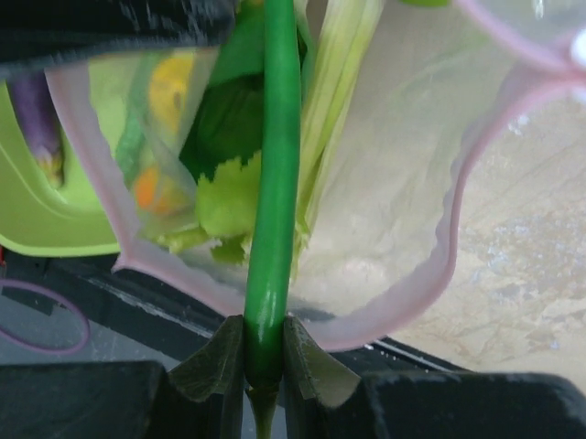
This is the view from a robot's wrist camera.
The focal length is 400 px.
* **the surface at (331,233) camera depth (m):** 0.407
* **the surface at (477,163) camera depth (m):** 0.378
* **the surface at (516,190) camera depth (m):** 0.380
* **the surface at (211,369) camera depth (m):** 0.086
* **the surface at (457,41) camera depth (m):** 0.356
